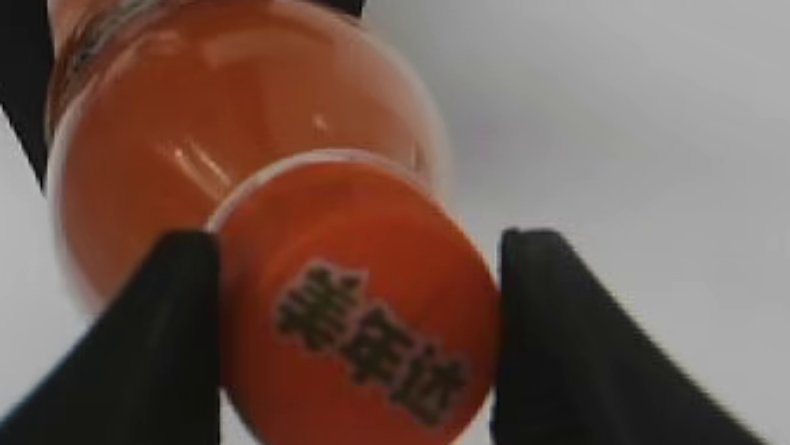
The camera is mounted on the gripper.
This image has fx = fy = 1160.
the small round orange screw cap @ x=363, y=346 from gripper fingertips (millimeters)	8
